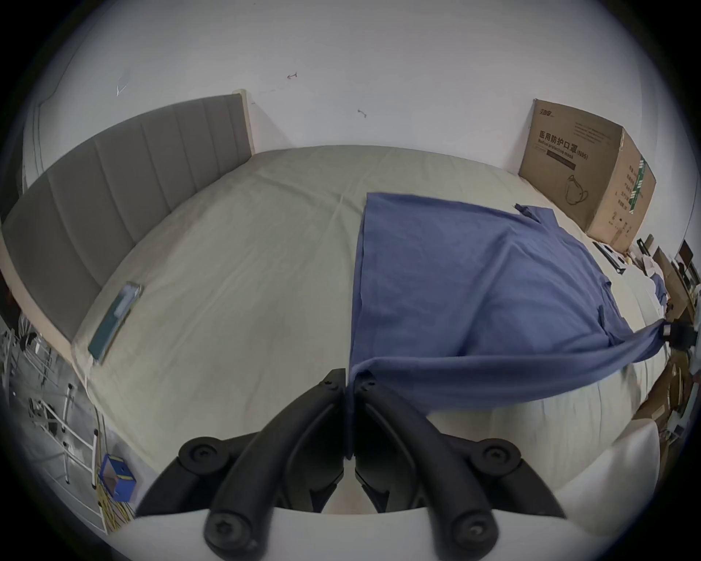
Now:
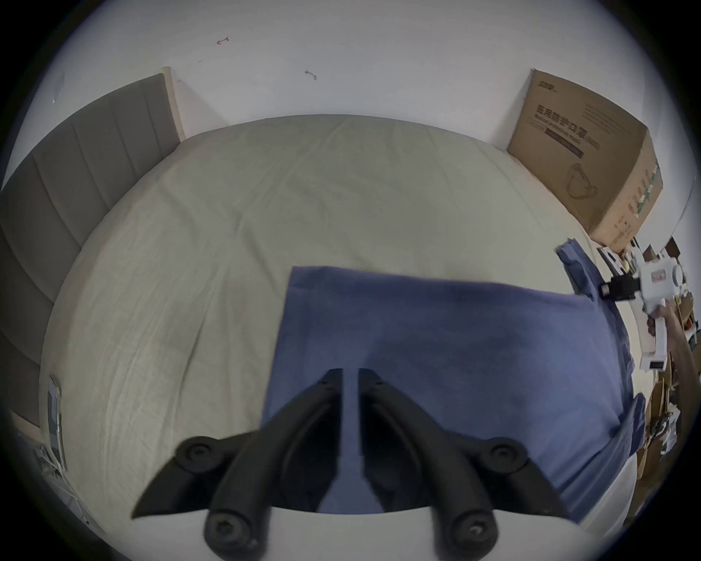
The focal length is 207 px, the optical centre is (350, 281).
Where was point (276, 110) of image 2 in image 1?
[334, 140]
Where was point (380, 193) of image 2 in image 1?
[419, 193]
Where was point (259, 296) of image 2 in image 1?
[360, 224]
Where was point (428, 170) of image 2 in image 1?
[448, 184]
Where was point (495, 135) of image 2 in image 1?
[508, 161]
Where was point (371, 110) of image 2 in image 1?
[407, 144]
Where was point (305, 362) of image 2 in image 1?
[389, 244]
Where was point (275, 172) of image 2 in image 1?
[352, 178]
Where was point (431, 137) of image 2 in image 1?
[453, 164]
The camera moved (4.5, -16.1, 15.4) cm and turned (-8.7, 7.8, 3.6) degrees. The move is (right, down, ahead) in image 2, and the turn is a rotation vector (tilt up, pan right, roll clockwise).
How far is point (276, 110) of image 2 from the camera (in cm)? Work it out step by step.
In image 1: (334, 140)
Lens distortion: too large to triangulate
Estimated depth ≈ 58.8 cm
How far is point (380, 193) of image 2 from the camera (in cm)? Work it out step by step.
In image 1: (419, 193)
Lens distortion: too large to triangulate
Estimated depth ≈ 27.4 cm
